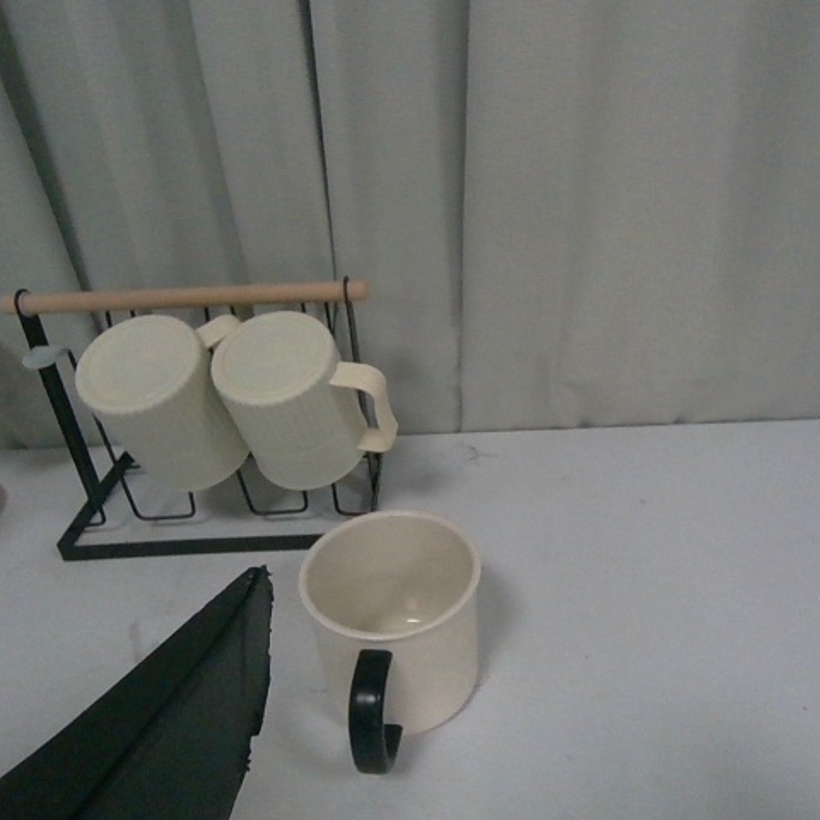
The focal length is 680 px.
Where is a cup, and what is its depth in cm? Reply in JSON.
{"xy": [388, 581], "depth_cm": 41.8}
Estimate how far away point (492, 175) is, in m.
0.48
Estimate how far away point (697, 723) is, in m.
0.37
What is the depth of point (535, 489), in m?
0.55
